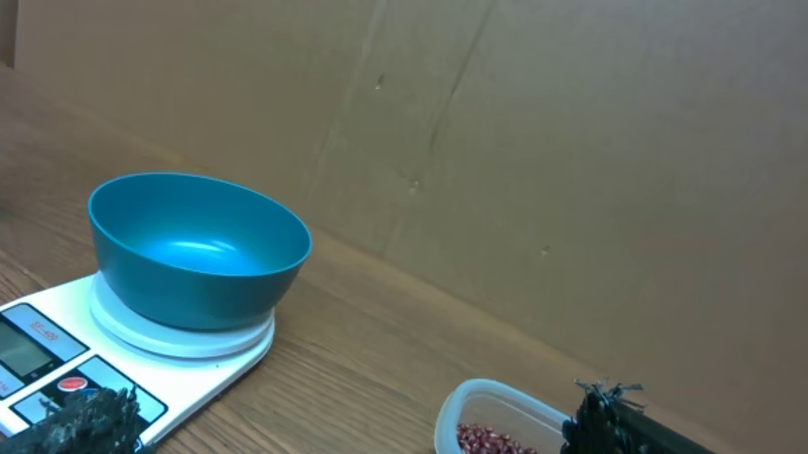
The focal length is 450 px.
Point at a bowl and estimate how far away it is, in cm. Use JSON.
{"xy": [205, 245], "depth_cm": 42.1}
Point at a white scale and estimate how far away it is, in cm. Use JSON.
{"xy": [63, 341], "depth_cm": 30.0}
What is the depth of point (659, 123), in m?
0.501
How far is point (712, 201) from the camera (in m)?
0.499
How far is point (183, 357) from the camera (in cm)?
31.5
